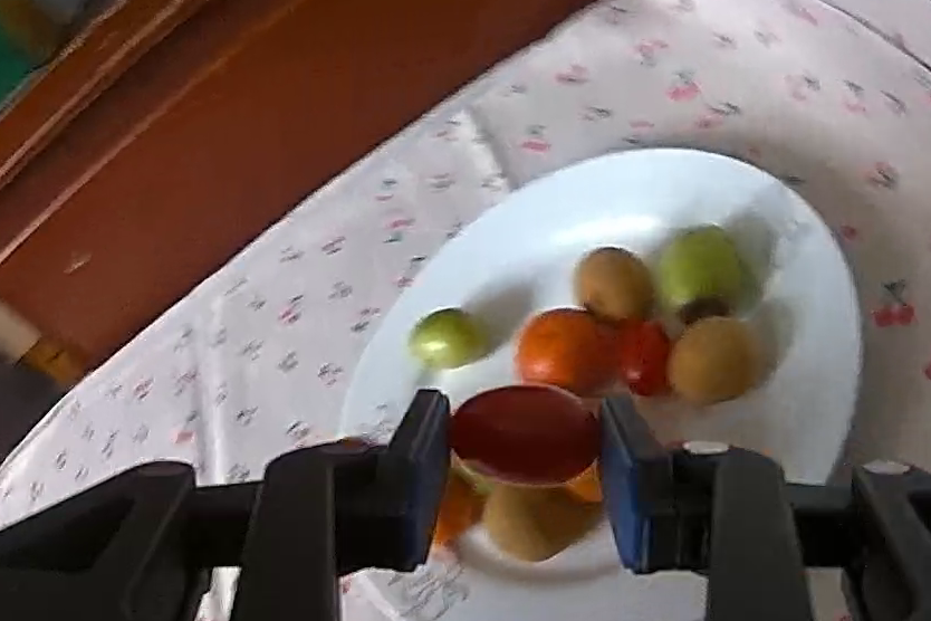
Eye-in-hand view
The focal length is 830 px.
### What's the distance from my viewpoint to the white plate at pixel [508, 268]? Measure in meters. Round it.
0.35 meters

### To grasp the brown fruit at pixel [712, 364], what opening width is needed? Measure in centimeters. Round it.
3 centimeters

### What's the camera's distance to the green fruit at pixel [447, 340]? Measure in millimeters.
317 millimeters

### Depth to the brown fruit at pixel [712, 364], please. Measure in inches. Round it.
10 inches

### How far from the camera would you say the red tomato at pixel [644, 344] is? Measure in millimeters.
273 millimeters

